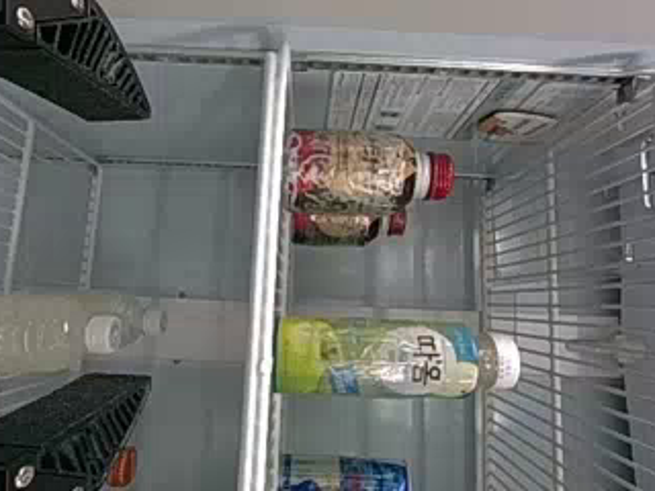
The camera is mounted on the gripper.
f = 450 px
Could you figure out which of point [348, 391] and point [181, 232] is farther away?
=> That's point [181, 232].
Can you tell how far the pale bottle at [15, 332] is from the camera, in cm?
=> I'd say 32.8 centimetres.
What's the spatial distance between point [645, 176] and the pale bottle at [15, 332], in cm?
=> Just about 49.2 centimetres.
In terms of distance to the camera, which is greater: point [494, 224] or point [514, 33]?
=> Farther: point [494, 224]
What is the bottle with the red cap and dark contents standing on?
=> The red-capped bottle is standing on a shelf with a white front edge.
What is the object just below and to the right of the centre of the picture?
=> It is a drink bottle with a white cap and a green and blue label with Korean writing.
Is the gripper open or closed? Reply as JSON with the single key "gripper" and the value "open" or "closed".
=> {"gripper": "open"}
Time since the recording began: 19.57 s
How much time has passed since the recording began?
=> 19.57 s
